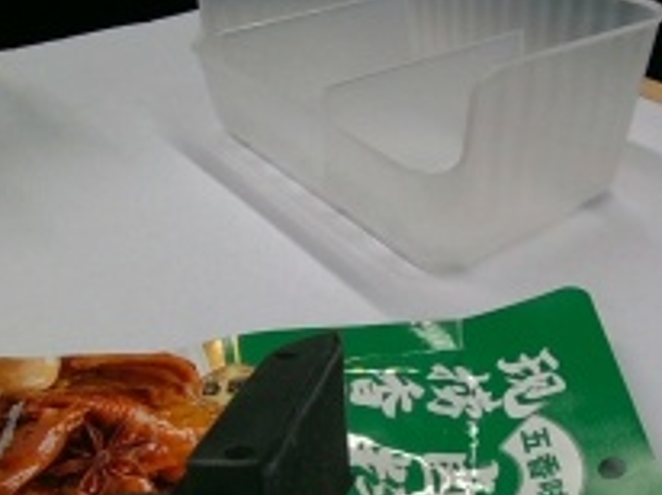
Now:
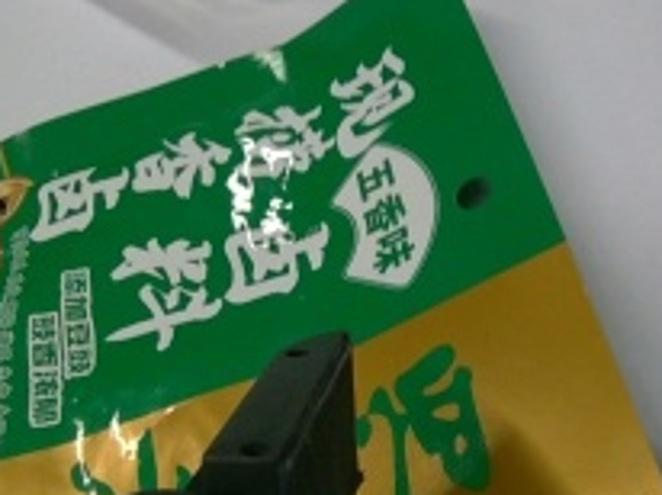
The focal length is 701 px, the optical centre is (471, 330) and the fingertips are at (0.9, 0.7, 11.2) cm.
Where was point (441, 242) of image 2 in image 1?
out of view
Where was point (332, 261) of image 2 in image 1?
[502, 491]
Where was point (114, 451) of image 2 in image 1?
out of view
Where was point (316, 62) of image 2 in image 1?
[487, 341]
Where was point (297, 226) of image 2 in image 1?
[473, 458]
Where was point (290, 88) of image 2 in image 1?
[466, 354]
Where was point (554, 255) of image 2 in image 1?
out of view
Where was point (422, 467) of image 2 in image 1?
out of view
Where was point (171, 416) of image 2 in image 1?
out of view
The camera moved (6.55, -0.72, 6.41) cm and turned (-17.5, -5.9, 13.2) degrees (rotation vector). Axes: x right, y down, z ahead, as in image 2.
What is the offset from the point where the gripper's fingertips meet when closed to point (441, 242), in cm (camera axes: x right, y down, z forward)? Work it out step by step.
Match in image 1: out of view, so can't triangulate
Depth by eye ≈ 14.1 cm
Right of the camera = (x − centre x) × depth ÷ focal length = (441 − 471) × 14.1 ÷ 701 = -0.6 cm
Down from the camera = (y − centre y) × depth ÷ focal length = (242 − 330) × 14.1 ÷ 701 = -1.8 cm
From the fingertips = (right, down, depth) − fingertips = (-0.6, -1.8, 14.1) − (0.9, 0.7, 11.2) = (-1.5, -2.5, 2.9) cm
Would closing now pinch that exact spot? no
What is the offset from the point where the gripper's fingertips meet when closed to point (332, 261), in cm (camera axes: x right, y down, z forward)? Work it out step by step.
Match in image 1: (502, 491)
Lens distortion: small
Without the rotation = (502, 491) rotated by (17.5, 5.9, -13.2) degrees = (585, 257)
Disparity in x = 585 − 332 = 253 px
Pixels from centre = 585 − 471 = 114 px
Depth = (focal length × move right − pixels from centre × move ahead) ÷ disparity = (701 × 6.55 − 114 × 6.41) ÷ 253 = (4591.55 − 730.74) ÷ 253 = 3860.81 ÷ 253 = 15.3 cm
Right of the camera = (x − centre x) × depth ÷ focal length = (332 − 471) × 15.3 ÷ 701 = -3.0 cm
Down from the camera = (y − centre y) × depth ÷ focal length = (261 − 330) × 15.3 ÷ 701 = -1.5 cm
From the fingertips = (right, down, depth) − fingertips = (-3.0, -1.5, 15.3) − (0.9, 0.7, 11.2) = (-3.9, -2.2, 4.1) cm
Would closing now pinch that exact spot? no
